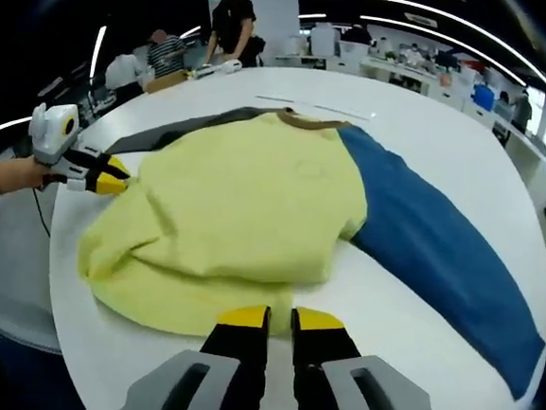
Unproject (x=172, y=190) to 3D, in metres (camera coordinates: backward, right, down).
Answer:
(-0.196, -0.107, -0.016)

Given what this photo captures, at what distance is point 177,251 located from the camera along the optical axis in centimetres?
14.5

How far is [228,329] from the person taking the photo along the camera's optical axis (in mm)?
77

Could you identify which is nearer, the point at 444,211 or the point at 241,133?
the point at 444,211

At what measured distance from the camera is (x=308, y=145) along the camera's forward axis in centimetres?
24.5

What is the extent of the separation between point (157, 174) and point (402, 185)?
294 millimetres

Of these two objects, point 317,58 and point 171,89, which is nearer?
point 171,89

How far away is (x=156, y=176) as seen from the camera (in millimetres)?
227

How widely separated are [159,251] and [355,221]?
165 millimetres

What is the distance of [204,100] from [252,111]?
0.262 m

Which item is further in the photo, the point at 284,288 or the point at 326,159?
the point at 326,159

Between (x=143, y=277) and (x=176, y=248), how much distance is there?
0.044 metres

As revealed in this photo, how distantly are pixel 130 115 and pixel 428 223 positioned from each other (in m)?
1.020

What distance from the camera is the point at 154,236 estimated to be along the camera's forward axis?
16.0 cm

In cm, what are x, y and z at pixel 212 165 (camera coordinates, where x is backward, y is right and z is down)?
(-23.4, -7.4, -4.9)

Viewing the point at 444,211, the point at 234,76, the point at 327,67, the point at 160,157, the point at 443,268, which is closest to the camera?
the point at 443,268

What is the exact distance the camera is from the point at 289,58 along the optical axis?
7.537 ft

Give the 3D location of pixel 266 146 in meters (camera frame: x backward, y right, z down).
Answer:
(-0.253, -0.009, -0.076)

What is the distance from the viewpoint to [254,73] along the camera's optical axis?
2.694 ft

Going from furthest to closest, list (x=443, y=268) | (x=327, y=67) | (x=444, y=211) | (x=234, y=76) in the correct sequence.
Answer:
(x=327, y=67)
(x=234, y=76)
(x=444, y=211)
(x=443, y=268)

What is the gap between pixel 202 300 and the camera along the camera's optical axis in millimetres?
125

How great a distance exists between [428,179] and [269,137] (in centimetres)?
21.7

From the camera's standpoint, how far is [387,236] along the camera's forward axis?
14.3 cm
